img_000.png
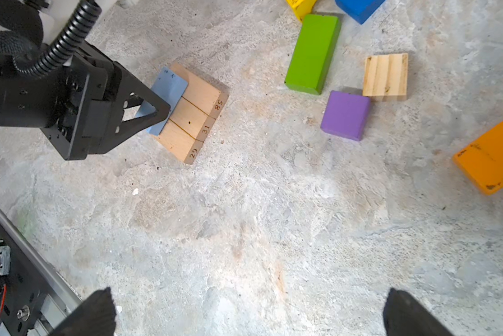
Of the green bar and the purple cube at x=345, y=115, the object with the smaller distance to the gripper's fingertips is the purple cube.
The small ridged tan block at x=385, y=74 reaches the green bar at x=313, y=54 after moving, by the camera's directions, 47 millimetres left, 21 millimetres up and 29 millimetres forward.
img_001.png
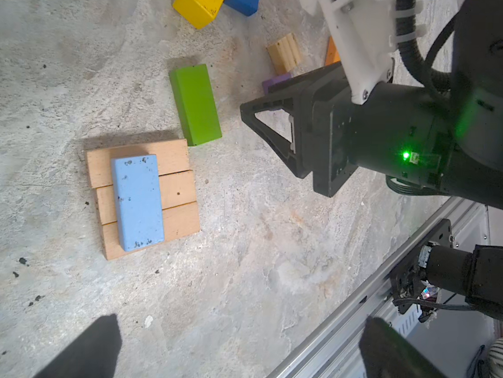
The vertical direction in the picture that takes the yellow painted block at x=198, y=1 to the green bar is down.
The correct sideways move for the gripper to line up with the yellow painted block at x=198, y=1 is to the left.
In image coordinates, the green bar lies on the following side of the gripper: left.
